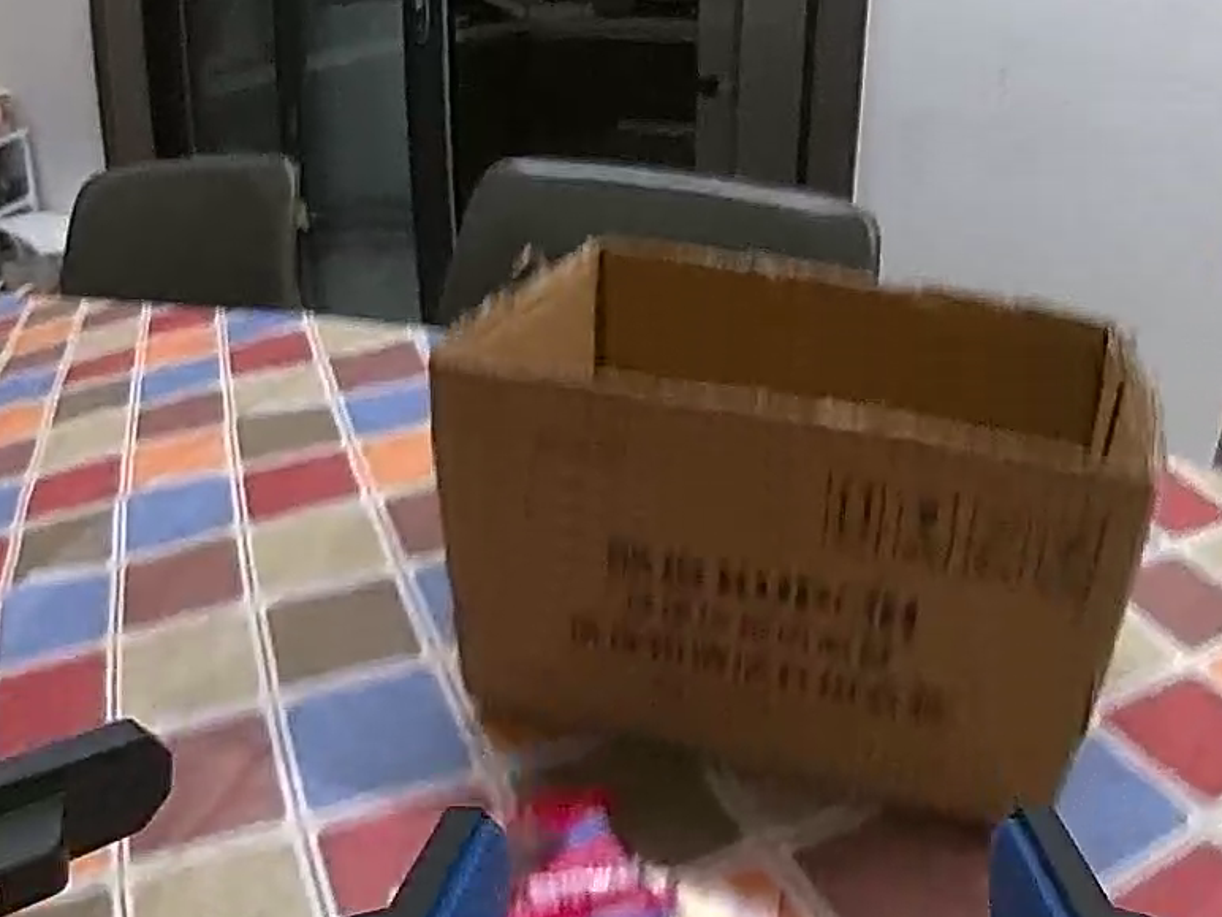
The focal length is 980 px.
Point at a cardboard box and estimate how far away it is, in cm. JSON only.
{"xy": [765, 515], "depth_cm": 28.9}
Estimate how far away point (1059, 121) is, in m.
1.169
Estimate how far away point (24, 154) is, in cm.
160.8
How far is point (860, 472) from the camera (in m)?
0.274
